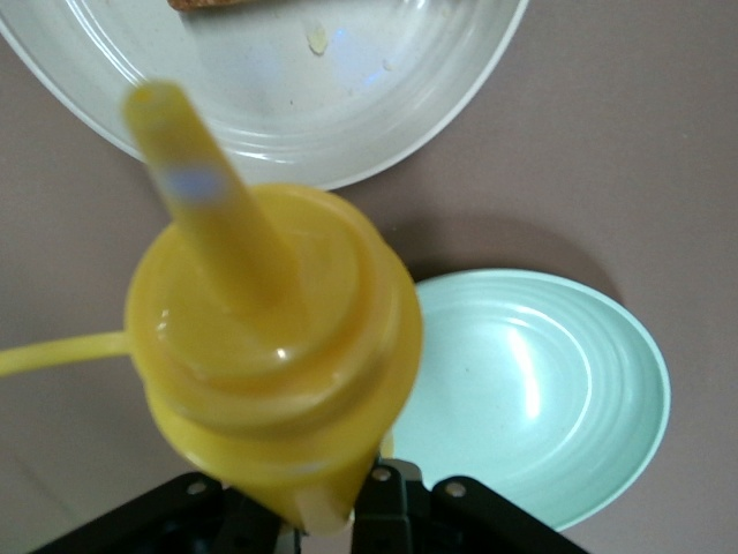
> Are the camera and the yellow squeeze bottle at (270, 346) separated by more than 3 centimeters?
yes
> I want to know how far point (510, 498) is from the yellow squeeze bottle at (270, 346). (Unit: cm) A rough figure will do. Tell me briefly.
~27 centimeters
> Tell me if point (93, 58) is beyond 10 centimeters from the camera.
yes
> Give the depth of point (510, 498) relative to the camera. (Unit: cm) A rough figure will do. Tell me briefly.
Depth: 29 centimeters.
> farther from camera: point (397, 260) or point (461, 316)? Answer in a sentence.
It's point (461, 316).
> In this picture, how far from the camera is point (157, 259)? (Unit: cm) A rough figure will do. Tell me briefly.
Roughly 8 centimeters from the viewpoint.
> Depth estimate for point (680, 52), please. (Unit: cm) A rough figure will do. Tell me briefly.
Close to 18 centimeters.
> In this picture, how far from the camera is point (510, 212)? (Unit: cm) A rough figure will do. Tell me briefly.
Somewhere near 21 centimeters.
